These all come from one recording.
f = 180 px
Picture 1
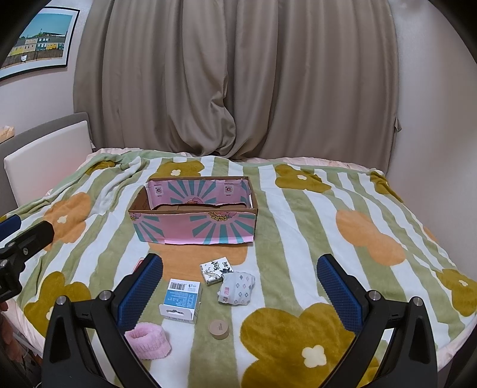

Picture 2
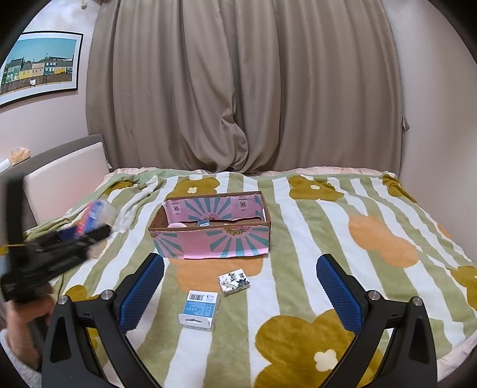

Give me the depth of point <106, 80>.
Close to 785 millimeters.
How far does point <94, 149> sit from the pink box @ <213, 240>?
Roughly 1022 millimeters.
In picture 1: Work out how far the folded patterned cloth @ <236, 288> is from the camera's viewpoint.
Around 301 millimeters.
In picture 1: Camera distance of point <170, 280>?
Estimated at 332 millimeters.
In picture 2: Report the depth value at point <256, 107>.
Close to 825 millimeters.
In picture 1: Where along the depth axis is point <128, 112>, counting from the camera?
Maybe 847 millimeters.
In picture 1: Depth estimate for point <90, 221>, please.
I'd say 451 millimeters.
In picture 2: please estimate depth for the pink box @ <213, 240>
Close to 412 millimeters.
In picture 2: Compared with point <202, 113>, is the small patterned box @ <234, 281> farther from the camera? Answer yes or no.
no
